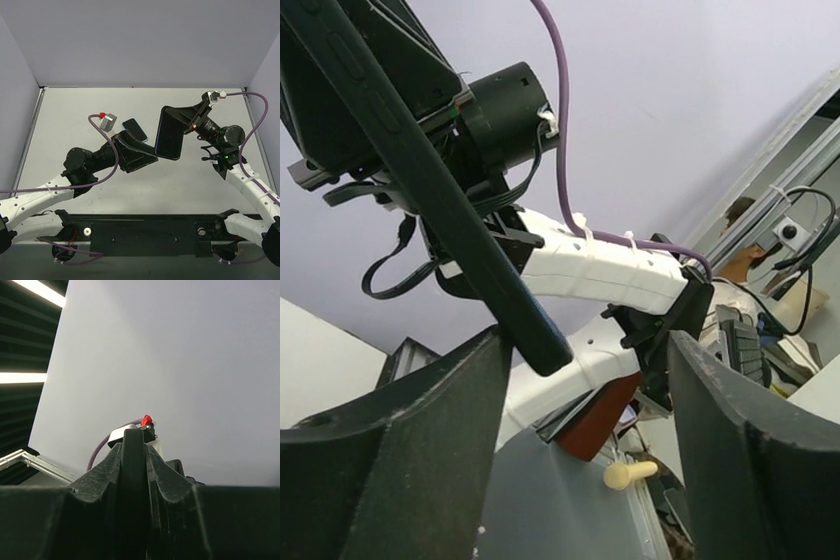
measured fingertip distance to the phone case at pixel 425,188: 6.7 centimetres
